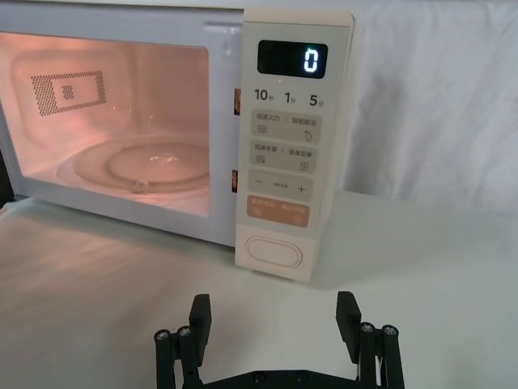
Question: Compute the real length of the button seen at (x=274, y=252).
A. 8 cm
B. 6 cm
Answer: B

